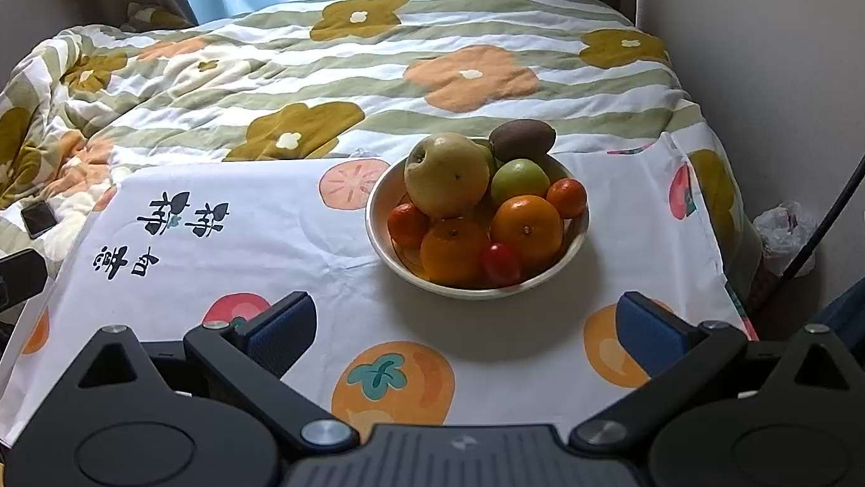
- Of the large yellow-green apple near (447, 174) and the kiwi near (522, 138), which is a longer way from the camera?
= kiwi
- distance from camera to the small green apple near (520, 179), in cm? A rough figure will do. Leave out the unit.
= 42
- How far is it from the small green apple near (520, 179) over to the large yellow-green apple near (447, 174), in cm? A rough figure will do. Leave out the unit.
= 8
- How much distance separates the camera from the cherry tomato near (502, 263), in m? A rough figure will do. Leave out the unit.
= 0.36
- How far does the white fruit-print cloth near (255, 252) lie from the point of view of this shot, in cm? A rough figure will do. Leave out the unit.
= 43
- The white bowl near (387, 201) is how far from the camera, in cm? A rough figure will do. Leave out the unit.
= 45
